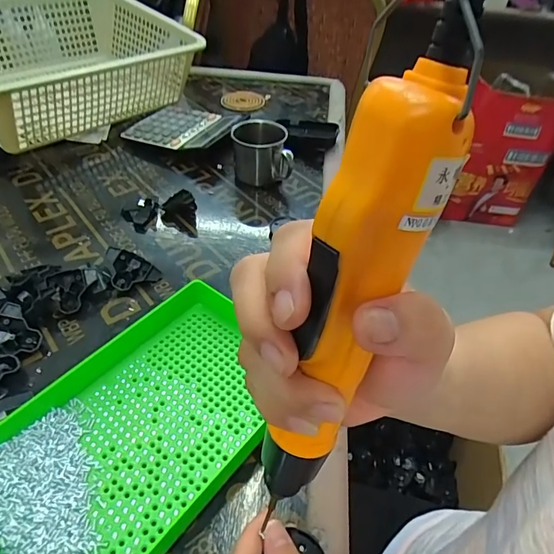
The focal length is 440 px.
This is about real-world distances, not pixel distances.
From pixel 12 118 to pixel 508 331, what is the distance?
594 millimetres

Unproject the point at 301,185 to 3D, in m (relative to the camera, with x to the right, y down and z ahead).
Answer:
(0.034, -0.128, 0.611)

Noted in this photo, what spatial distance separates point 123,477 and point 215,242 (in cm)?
27.9

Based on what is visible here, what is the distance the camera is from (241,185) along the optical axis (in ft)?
1.98

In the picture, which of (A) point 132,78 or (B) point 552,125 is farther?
(B) point 552,125

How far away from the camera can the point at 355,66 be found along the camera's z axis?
105.2 centimetres

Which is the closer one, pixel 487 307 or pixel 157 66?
pixel 157 66

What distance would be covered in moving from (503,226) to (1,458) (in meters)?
1.66

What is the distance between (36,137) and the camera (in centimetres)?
59.9

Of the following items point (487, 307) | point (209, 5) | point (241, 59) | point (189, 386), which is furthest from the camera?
point (487, 307)

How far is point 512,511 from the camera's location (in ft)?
0.91

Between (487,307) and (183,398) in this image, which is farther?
(487,307)

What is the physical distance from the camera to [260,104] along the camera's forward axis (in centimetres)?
78.7

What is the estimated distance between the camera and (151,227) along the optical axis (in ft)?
1.75

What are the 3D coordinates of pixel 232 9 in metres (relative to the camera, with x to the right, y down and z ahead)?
(-0.108, -0.649, 1.058)

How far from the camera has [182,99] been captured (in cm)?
77.4

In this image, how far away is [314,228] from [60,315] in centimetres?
36.8

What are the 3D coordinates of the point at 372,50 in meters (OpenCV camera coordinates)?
(0.189, -0.446, 0.858)

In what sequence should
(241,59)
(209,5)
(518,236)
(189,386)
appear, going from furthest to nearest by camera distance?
(518,236) → (241,59) → (209,5) → (189,386)

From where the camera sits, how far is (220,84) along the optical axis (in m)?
0.84

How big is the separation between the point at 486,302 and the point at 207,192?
1.05 m

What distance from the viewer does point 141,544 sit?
28.9 cm

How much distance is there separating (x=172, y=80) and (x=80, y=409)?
57.3 centimetres
